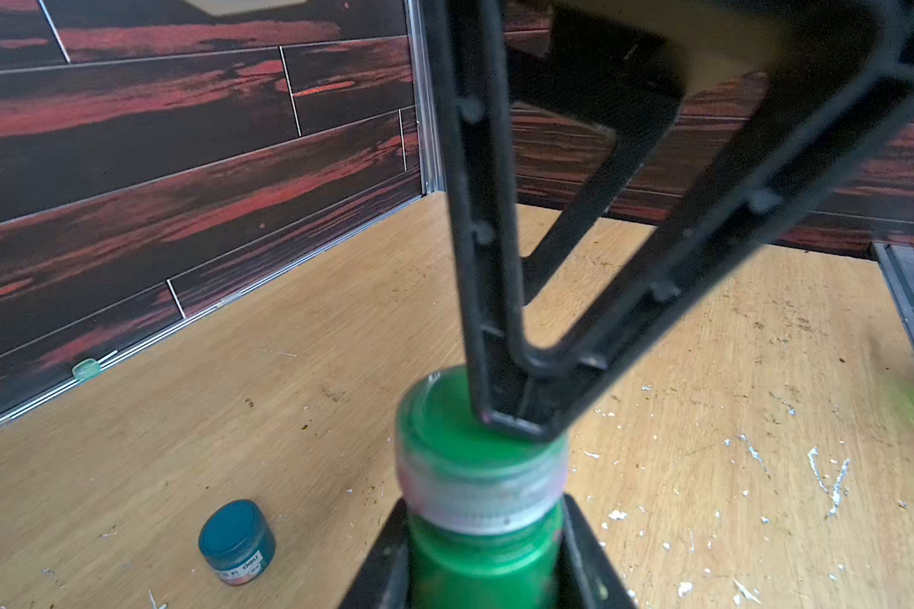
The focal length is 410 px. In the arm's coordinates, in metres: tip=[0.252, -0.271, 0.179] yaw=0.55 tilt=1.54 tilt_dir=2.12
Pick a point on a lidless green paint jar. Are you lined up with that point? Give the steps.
Lidless green paint jar: pixel (481, 480)
Going straight down, the gripper lands at: (478, 512)
Gap right in the picture ≈ 0.003 m
Gap up in the picture ≈ -0.017 m (as if seen from straight overhead; perspective puts the point's pixel above the landing spot)
Picture right, in the arm's axes = (cos(yaw), sin(yaw)) = (cos(0.55), sin(0.55)) = (0.853, 0.523)
Picture up, in the arm's axes = (-sin(yaw), cos(yaw)) = (-0.523, 0.853)
Move = gap right × picture right + gap up × picture up = 0.003 × (0.853, 0.523) + (-0.017) × (-0.523, 0.853) = (0.011, -0.013) m
Goal = tip + move = (0.252, -0.271) + (0.011, -0.013) = (0.263, -0.284) m
Distance to move = √(0.011² + (-0.013)²) = 0.017 m
Lined up (within 0.02 m)? 0.017 < 0.02, so yes
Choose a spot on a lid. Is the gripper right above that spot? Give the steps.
Lid: pixel (235, 521)
Going straight down, the gripper lands at: (478, 512)
Gap right in the picture ≈ -0.155 m
Gap up in the picture ≈ 0.090 m (as if seen from straight overhead; perspective puts the point's pixel below the landing spot)
Picture right, in the arm's axes = (cos(yaw), sin(yaw)) = (cos(0.55), sin(0.55)) = (0.853, 0.523)
Picture up, in the arm's axes = (-sin(yaw), cos(yaw)) = (-0.523, 0.853)
Move = gap right × picture right + gap up × picture up = -0.155 × (0.853, 0.523) + 0.090 × (-0.523, 0.853) = (-0.179, -0.004) m
Goal = tip + move = (0.252, -0.271) + (-0.179, -0.004) = (0.073, -0.275) m
Distance to move = √((-0.179)² + (-0.004)²) = 0.179 m
Lined up (within 0.02 m)? 0.179 ≥ 0.02, so no
